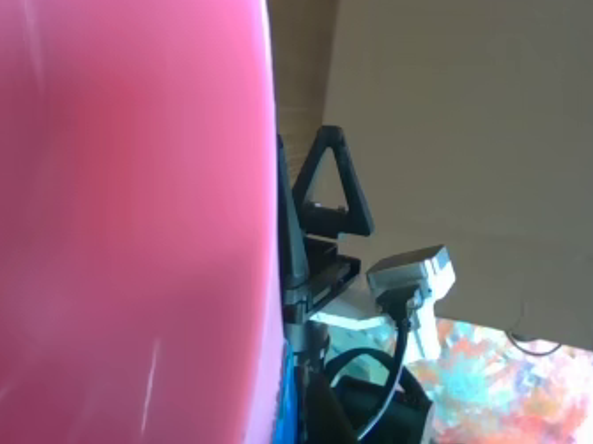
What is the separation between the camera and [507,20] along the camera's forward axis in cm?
77.8

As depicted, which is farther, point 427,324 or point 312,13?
point 312,13

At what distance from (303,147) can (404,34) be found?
0.221m

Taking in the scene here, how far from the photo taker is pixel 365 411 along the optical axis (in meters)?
0.337

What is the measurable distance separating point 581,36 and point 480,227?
0.285m

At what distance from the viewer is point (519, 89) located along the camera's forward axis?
0.784 m

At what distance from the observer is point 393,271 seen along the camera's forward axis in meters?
0.324

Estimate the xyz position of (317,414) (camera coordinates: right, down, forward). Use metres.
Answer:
(0.003, 0.026, 0.078)

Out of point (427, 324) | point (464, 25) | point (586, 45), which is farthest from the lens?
point (464, 25)

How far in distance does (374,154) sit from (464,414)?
5.398 ft

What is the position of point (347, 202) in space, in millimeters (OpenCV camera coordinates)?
(34, -13, 392)

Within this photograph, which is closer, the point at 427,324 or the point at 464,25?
the point at 427,324

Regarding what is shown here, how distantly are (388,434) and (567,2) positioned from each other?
0.657 metres

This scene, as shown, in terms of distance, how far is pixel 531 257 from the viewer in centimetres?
80.7

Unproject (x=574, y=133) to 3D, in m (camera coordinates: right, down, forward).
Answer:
(0.369, -0.118, 0.766)

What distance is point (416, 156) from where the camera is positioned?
84.8 cm

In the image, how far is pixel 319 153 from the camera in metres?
0.387

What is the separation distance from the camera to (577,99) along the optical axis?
0.759 metres

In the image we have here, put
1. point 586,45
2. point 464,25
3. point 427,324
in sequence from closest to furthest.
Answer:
1. point 427,324
2. point 586,45
3. point 464,25

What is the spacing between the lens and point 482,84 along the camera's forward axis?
800 mm

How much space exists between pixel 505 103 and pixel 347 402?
58.4 cm

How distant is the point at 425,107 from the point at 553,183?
0.666 feet
